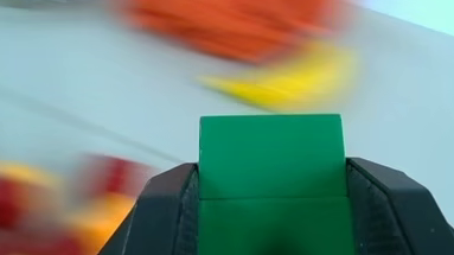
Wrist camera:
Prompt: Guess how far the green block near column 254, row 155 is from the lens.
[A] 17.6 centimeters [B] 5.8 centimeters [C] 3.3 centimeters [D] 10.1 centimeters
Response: [D] 10.1 centimeters

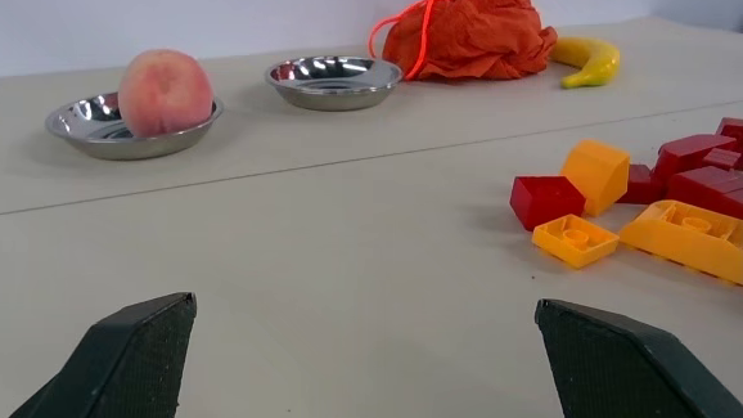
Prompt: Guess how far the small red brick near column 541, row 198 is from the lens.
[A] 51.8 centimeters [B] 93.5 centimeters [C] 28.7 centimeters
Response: [C] 28.7 centimeters

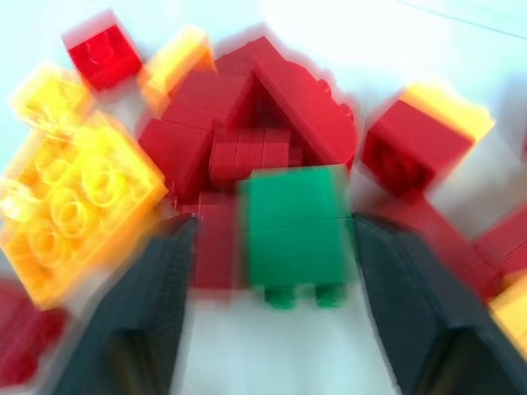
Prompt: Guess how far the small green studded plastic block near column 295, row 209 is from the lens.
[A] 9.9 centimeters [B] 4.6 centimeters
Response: [A] 9.9 centimeters

